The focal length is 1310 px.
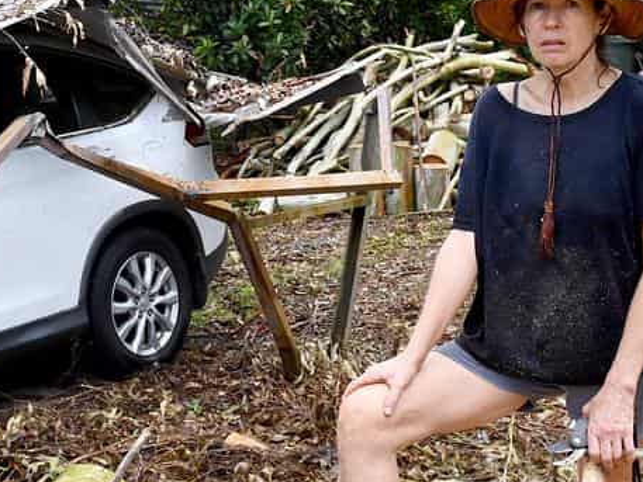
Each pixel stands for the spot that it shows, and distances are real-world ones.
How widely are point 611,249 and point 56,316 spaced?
336 centimetres

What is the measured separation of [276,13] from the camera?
1137cm

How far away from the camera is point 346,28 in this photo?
1265 centimetres

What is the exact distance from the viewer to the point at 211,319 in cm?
751

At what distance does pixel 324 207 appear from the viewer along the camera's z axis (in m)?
5.91

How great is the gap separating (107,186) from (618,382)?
3.60 m

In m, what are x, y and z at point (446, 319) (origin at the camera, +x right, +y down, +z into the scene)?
(0.28, 0.18, 3.04)

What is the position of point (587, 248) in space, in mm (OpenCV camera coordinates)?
(595, 18, 3047)

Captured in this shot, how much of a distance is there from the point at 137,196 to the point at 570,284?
3522 mm

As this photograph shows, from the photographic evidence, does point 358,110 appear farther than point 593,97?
Yes

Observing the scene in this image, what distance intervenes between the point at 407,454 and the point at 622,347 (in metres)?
2.28

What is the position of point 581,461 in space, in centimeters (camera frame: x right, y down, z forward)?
(59, 51, 307)

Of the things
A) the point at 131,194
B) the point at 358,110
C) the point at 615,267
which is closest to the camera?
the point at 615,267

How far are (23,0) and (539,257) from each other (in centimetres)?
303

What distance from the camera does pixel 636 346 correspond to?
299 centimetres

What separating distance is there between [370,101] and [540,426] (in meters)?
5.56

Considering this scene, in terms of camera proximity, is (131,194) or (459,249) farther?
(131,194)

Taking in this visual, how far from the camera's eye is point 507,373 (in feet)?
10.3

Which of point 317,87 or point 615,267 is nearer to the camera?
point 615,267

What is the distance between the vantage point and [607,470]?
119 inches

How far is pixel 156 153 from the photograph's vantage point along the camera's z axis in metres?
6.39

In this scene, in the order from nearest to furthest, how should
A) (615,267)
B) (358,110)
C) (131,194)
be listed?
(615,267) → (131,194) → (358,110)

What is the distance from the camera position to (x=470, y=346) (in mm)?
3168
